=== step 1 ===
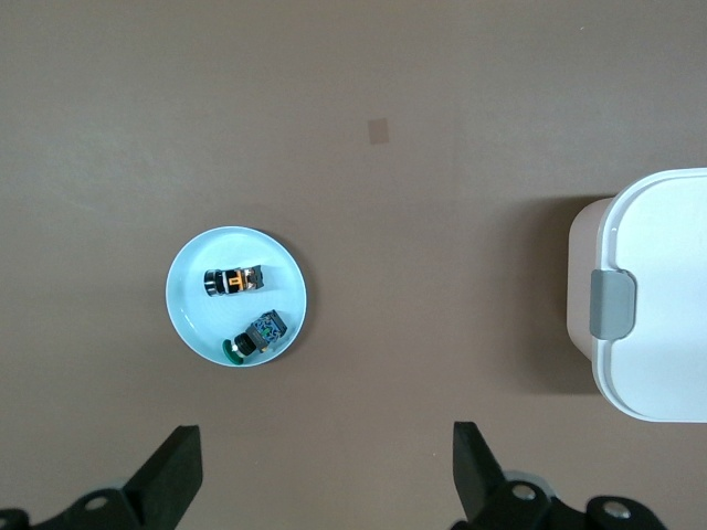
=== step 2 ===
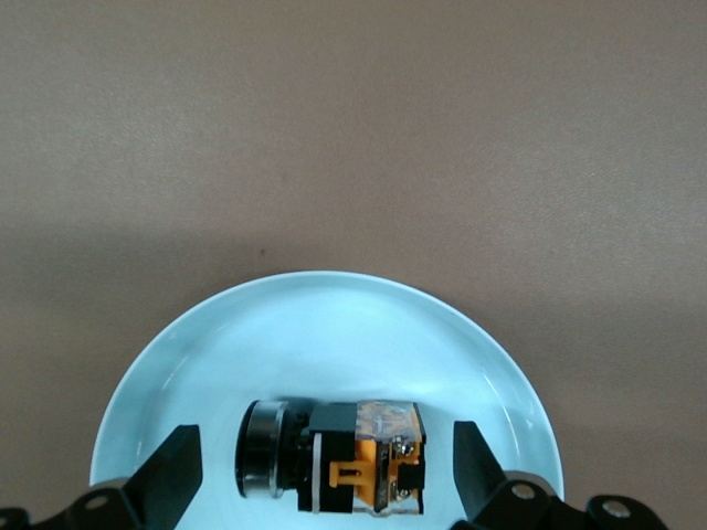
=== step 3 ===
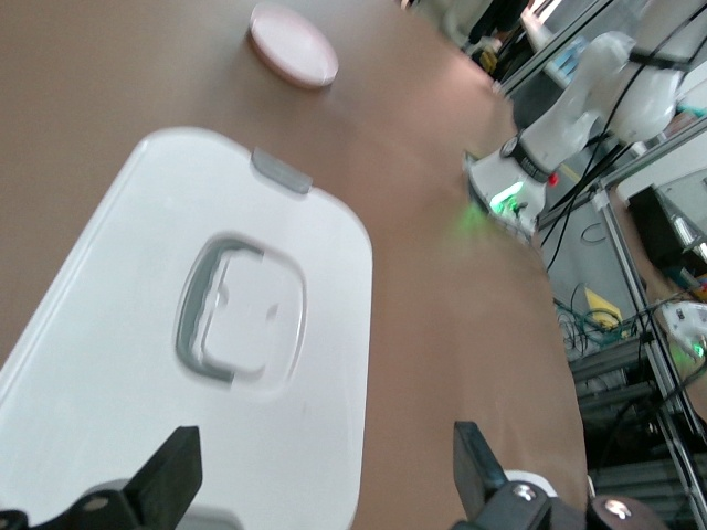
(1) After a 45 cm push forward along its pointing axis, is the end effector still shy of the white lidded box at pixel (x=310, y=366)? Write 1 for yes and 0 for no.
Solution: 0
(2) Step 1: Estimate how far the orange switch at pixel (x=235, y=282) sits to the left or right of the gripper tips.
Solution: Approximately 14.0 cm left.
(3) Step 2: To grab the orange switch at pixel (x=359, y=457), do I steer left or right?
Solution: My answer: right.
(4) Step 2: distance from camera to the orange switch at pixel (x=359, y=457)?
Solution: Looks like 14.9 cm.
